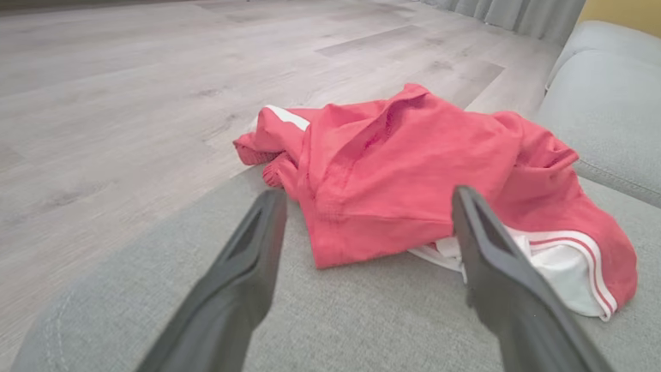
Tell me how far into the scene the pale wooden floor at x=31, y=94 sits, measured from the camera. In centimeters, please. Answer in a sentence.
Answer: The estimated depth of the pale wooden floor at x=31, y=94 from the camera is 112.3 cm.
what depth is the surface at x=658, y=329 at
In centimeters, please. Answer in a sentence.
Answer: Relative to the camera, the surface at x=658, y=329 sits at a depth of 26.6 cm.
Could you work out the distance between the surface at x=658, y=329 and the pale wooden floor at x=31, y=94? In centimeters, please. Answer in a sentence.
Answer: Going straight from the surface at x=658, y=329 to the pale wooden floor at x=31, y=94 covers 135.9 cm.
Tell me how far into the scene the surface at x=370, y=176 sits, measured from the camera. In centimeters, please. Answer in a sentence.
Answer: The camera is separated from the surface at x=370, y=176 by 28.6 cm.
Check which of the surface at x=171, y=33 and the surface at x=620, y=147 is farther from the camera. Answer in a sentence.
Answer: Seen from the camera, of the surface at x=171, y=33 and the surface at x=620, y=147 the further one is the surface at x=171, y=33.
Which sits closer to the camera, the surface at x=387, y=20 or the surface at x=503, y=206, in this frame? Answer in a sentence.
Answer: Between the surface at x=387, y=20 and the surface at x=503, y=206, the one more in the foreground is the surface at x=503, y=206.
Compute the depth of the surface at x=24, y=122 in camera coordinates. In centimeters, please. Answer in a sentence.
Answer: Measured from the camera, the surface at x=24, y=122 is 101.4 cm away.
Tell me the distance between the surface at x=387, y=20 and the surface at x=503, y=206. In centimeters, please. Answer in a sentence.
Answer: A straight line from the surface at x=387, y=20 to the surface at x=503, y=206 would be 267.8 cm long.
